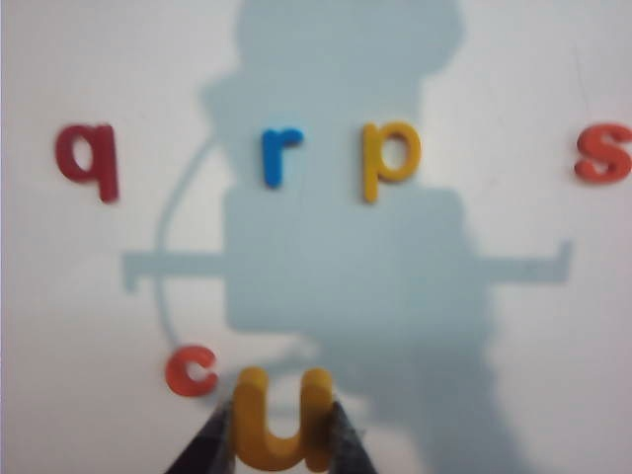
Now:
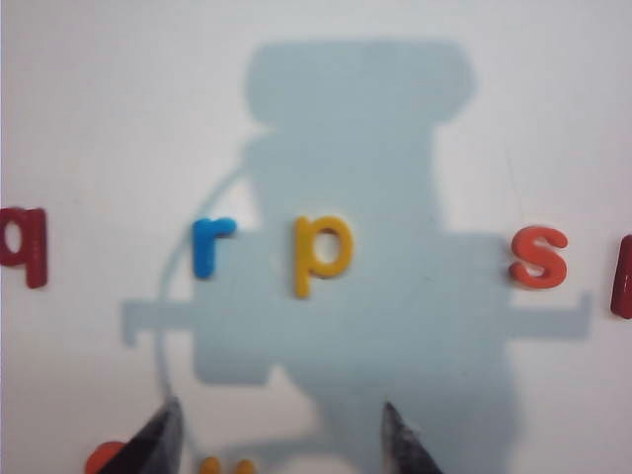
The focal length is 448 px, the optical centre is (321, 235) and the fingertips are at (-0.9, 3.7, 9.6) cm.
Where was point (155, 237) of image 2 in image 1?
[225, 150]
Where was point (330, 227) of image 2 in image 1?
[398, 132]
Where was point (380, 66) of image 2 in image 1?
out of view
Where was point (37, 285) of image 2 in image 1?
[108, 201]
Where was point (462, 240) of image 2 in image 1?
[529, 139]
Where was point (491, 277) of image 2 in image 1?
[557, 175]
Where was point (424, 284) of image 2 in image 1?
[491, 186]
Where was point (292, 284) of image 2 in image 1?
[360, 190]
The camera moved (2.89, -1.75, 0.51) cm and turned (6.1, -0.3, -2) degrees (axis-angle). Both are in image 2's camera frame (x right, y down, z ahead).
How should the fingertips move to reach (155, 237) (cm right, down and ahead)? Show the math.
Same point in image 1: (225, 150)
Lens distortion: small
Without the rotation = (225, 150) rotated by (-6.1, 0.3, 2) degrees = (231, 195)
Disparity in x = 231 - 155 = 76 px
Pixels from centre = 231 - 321 = -90 px
Depth = (focal length * move right - pixels from centre * move ahead) / disparity = (448 * 2.89 - (-90) * 0.51) / 76 = (1294.72 - (-45.9)) / 76 = 1340.62 / 76 = 17.6 cm
Right of the camera = (x - centre x) * depth / focal length = (155 - 321) * 17.6 / 448 = -6.5 cm
Down from the camera = (y - centre y) * depth / focal length = (237 - 235) * 17.6 / 448 = 0.1 cm
From the fingertips = (right, down, depth) - fingertips = (-6.5, 0.1, 17.6) - (-0.9, 3.7, 9.6) = (-5.6, -3.6, 8.0) cm
Would the fingertips close on that exact spot? no
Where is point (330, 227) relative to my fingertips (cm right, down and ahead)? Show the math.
Same point in image 1: (398, 132)
Lens distortion: small
Without the rotation = (398, 132) rotated by (-6.1, 0.3, 2) degrees = (402, 184)
Disparity in x = 402 - 330 = 72 px
Pixels from centre = 402 - 321 = 81 px
Depth = (focal length * move right - pixels from centre * move ahead) / disparity = (448 * 2.89 - 81 * 0.51) / 72 = (1294.72 - 41.31) / 72 = 1253.41 / 72 = 17.4 cm
Right of the camera = (x - centre x) * depth / focal length = (330 - 321) * 17.4 / 448 = 0.3 cm
Down from the camera = (y - centre y) * depth / focal length = (227 - 235) * 17.4 / 448 = -0.3 cm
From the fingertips = (right, down, depth) - fingertips = (0.3, -0.3, 17.4) - (-0.9, 3.7, 9.6) = (1.2, -4.0, 7.8) cm
Would the fingertips close on that exact spot? no
